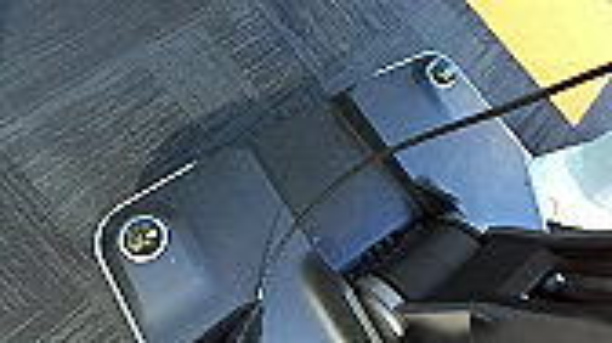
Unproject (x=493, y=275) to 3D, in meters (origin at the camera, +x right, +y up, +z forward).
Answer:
(0.186, -0.092, 0.315)

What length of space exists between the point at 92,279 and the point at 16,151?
277mm

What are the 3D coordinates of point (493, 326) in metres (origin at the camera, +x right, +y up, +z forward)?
(0.156, -0.119, 0.265)

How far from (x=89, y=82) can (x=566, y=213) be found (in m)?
1.008

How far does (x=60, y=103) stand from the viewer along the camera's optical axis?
63.7cm

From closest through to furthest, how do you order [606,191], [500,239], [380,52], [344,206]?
1. [500,239]
2. [344,206]
3. [606,191]
4. [380,52]

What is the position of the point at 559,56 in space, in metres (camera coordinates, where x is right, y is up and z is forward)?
(0.824, 0.397, 1.036)

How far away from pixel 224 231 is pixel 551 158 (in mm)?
710

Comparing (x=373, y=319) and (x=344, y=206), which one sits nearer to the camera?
(x=373, y=319)

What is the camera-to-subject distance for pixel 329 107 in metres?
0.542

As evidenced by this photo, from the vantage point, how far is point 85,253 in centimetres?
60.3

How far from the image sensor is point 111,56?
68.3 cm

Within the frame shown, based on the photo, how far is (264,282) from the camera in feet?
1.342

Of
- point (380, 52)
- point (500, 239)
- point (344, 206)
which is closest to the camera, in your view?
point (500, 239)

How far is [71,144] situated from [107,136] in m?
0.065

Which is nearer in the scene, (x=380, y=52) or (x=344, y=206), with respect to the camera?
(x=344, y=206)

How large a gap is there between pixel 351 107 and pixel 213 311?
1.174 ft

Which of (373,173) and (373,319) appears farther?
(373,173)

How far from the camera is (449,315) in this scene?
0.291 metres

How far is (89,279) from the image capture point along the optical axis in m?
0.596

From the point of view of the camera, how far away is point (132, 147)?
0.661 m

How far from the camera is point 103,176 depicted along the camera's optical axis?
636mm

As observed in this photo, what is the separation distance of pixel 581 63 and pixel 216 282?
128.6 cm
